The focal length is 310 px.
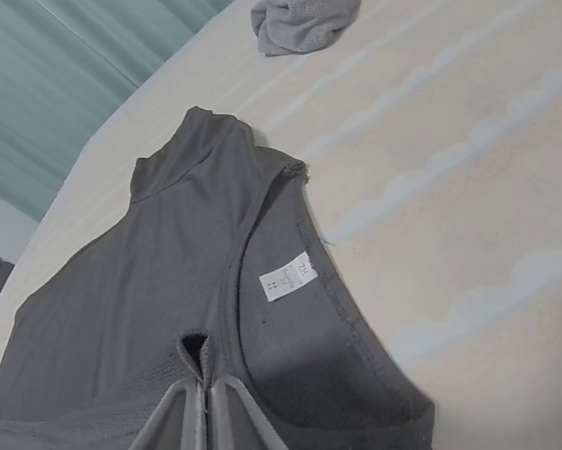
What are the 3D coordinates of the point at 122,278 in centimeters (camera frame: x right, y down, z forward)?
(-15.8, 5.6, 28.3)

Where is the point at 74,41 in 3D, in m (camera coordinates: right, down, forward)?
(-1.043, -0.997, 1.235)

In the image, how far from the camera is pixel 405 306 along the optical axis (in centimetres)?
13.7

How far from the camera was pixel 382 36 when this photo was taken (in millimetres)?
265

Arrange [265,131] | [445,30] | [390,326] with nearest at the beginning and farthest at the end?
[390,326], [445,30], [265,131]

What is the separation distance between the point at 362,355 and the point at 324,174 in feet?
0.399

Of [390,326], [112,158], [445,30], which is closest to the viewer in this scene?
[390,326]

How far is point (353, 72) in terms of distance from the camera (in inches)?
10.22

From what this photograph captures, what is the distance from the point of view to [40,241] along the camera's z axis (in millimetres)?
733

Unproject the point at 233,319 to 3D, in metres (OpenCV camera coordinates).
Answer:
(-0.027, 0.056, 0.178)

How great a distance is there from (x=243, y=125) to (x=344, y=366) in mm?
230

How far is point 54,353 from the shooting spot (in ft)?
0.936

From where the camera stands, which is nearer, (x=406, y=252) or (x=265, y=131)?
(x=406, y=252)

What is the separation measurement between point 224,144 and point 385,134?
0.156 meters

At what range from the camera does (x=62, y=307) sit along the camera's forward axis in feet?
1.122

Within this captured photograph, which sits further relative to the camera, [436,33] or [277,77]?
[277,77]

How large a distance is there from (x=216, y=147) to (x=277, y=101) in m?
0.080

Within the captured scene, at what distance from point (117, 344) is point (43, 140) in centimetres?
209.3

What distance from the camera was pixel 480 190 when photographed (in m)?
0.145

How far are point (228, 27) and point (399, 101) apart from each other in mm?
717

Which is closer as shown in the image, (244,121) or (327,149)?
(327,149)

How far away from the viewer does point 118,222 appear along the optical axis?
0.367 metres

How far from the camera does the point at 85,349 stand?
0.836 feet
